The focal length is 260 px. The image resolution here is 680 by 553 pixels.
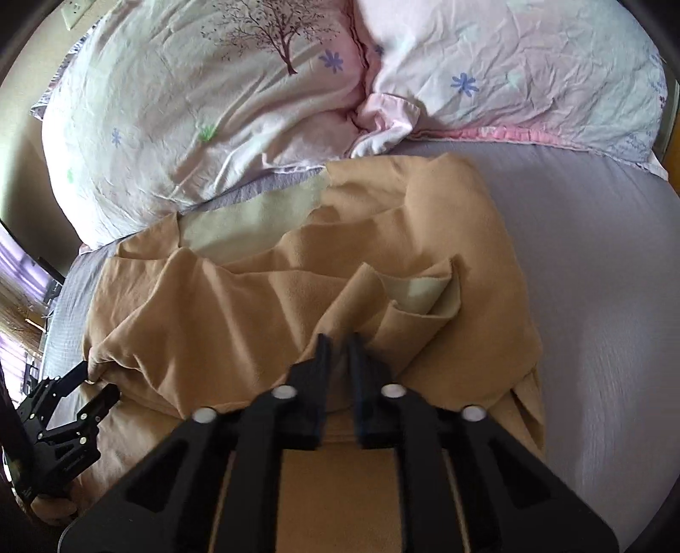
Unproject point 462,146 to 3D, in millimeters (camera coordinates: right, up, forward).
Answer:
(126, 133, 221)

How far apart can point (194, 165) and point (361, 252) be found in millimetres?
193

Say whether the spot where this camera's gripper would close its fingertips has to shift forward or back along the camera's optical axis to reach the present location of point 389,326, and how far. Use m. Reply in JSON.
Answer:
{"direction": "back", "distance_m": 0.028}

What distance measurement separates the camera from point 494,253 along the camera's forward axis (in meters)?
0.113

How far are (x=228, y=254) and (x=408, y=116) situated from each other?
7.95 inches

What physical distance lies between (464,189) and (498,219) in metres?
0.026

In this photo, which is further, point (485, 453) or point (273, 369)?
point (273, 369)

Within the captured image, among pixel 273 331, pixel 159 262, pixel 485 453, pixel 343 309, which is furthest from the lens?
pixel 159 262

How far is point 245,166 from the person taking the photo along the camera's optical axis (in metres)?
0.228

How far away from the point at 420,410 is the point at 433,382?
0.039m

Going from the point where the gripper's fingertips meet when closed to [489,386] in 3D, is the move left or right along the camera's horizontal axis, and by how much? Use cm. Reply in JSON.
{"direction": "right", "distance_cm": 6.3}

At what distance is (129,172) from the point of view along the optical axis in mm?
199

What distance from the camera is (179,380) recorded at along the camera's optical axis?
0.393 ft

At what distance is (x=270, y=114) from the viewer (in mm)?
196

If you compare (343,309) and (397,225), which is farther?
(397,225)

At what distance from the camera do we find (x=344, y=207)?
19.4 cm

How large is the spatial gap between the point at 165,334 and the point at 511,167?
309 mm

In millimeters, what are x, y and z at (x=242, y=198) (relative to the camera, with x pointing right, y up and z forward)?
(-101, 81, 251)

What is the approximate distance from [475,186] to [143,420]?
270 mm

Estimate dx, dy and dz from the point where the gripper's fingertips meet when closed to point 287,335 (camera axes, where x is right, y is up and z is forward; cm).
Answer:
(-2.8, 0.6, 0.3)

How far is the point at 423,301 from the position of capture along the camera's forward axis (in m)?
0.113

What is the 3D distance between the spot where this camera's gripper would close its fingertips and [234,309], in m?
0.063

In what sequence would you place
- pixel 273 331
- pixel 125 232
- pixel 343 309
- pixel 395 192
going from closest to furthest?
1. pixel 343 309
2. pixel 273 331
3. pixel 395 192
4. pixel 125 232

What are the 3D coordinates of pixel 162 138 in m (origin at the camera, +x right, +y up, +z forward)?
(-0.173, 0.136, 0.185)

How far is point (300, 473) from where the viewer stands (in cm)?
9.6

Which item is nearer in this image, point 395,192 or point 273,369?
point 273,369

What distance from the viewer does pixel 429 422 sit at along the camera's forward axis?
6.1cm
